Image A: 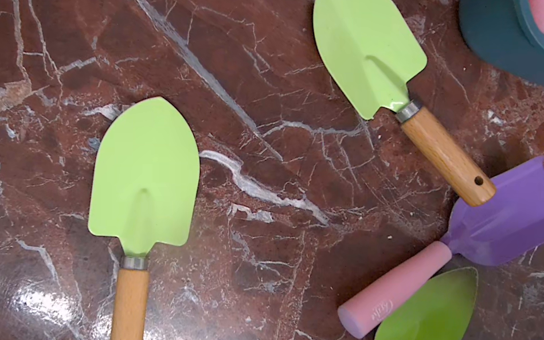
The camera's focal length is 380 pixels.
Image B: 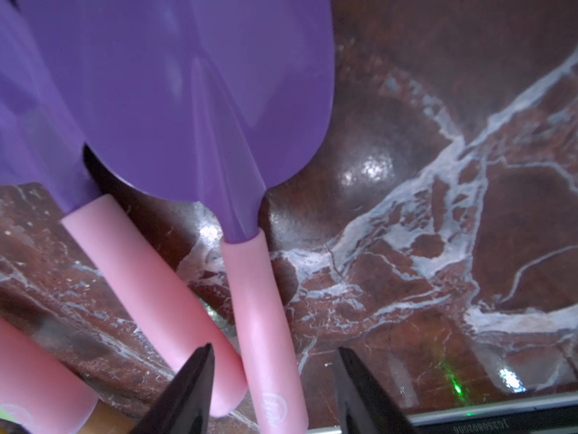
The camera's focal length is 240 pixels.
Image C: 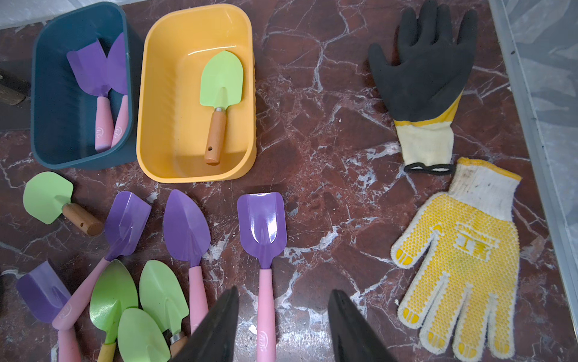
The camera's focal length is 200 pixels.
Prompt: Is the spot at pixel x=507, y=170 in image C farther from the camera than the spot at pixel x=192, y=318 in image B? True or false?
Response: True.

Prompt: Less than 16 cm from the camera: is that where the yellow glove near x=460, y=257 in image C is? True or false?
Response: False.

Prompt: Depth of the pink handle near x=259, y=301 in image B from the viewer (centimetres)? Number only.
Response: 9.3

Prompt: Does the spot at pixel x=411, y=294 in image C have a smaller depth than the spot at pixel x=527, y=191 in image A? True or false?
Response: True.

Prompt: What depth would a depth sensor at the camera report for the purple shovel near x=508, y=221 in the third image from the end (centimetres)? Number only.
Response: 35.9

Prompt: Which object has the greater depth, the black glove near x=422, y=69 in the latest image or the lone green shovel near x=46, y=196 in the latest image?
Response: lone green shovel

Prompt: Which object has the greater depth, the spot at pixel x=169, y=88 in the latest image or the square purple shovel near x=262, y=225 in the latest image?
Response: spot at pixel x=169, y=88 in the latest image

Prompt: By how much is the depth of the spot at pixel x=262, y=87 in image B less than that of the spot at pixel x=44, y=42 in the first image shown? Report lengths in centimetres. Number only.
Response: 17.2

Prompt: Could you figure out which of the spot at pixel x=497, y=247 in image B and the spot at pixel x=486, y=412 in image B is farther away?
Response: spot at pixel x=486, y=412 in image B

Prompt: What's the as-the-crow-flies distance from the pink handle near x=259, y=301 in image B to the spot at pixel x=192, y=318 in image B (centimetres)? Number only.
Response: 3.1

